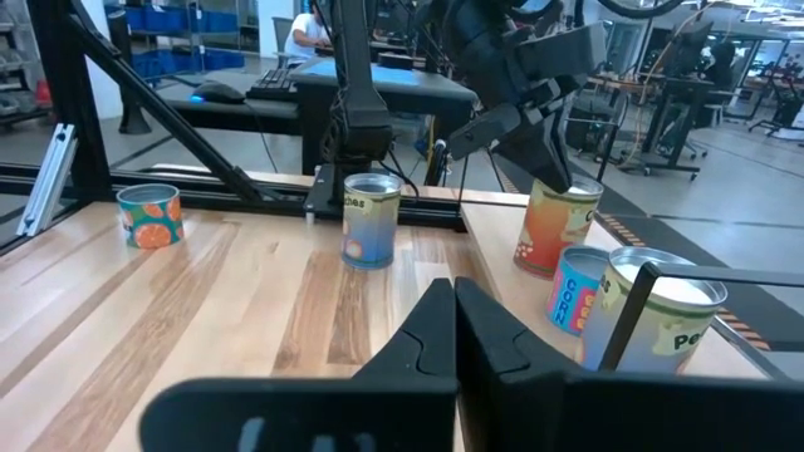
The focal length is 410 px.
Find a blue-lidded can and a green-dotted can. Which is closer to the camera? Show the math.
Blue-lidded can: at (584, 259), depth ≈ 35.8 cm
Green-dotted can: at (148, 201), depth ≈ 48.5 cm
Depths: 35.8 < 48.5
Closer: blue-lidded can
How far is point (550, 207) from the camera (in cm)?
40.0
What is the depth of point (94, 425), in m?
0.28
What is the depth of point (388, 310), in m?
0.43
